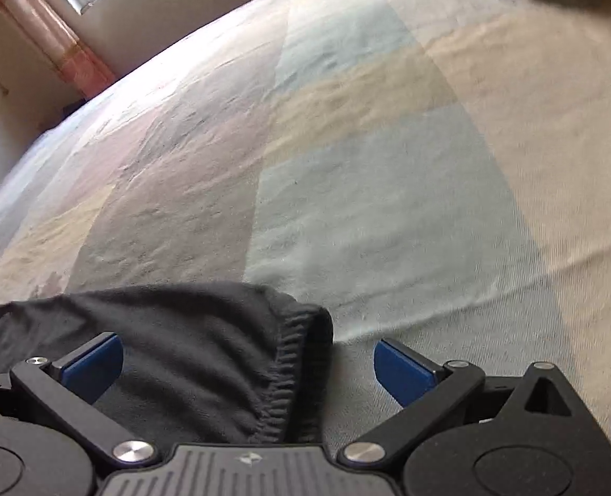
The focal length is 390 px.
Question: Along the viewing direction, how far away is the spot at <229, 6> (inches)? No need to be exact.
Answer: 78in

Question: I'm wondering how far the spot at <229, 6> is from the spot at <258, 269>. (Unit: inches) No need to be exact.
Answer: 90in

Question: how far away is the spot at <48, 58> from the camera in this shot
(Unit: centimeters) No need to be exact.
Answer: 199cm

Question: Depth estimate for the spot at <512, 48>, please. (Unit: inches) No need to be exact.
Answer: 11in

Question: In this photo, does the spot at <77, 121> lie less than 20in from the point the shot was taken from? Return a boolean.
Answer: false

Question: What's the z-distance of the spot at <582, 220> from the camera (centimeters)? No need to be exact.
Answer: 16cm

